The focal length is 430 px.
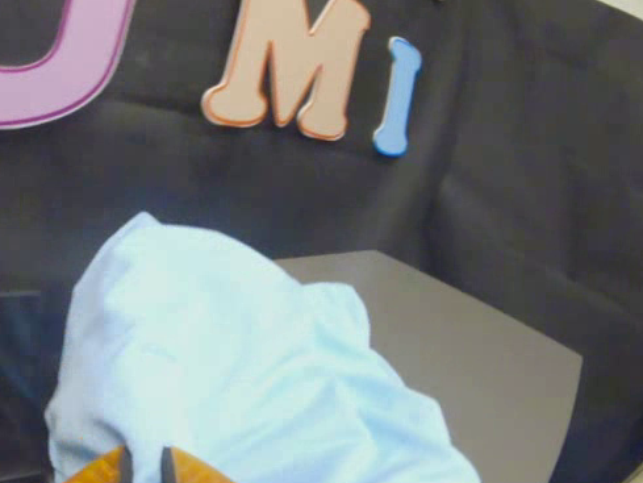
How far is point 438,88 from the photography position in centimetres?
92.3

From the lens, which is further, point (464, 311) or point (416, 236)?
point (416, 236)

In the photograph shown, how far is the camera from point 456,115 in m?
1.042

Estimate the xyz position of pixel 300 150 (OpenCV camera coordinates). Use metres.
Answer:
(-0.025, -0.156, 0.646)

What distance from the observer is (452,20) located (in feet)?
2.896

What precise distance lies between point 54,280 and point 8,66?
29.0 cm

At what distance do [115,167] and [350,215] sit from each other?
481mm

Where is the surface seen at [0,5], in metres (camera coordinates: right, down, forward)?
(-0.272, -0.281, 0.273)

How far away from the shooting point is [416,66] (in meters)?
0.815

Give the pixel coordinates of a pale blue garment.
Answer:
[226,379]

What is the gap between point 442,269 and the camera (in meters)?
1.247

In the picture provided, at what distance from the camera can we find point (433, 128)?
0.959 metres

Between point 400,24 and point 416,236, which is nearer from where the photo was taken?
point 400,24

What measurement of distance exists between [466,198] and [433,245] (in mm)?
186

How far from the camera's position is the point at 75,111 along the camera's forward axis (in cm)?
37.7

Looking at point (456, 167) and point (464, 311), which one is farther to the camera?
point (456, 167)

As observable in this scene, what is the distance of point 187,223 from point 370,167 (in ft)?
1.322

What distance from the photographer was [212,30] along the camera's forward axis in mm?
447
